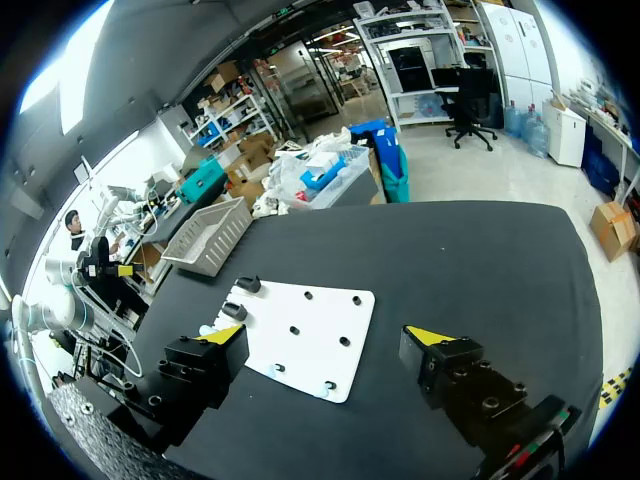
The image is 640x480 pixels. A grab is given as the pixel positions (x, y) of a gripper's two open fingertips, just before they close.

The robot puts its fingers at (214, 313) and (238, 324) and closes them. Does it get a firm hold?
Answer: No

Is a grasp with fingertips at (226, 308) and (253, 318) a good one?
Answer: Yes

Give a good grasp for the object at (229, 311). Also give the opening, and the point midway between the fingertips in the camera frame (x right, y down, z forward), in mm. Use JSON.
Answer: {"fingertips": [[233, 325], [243, 303]], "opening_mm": 48, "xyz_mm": [-157, 116, 351]}

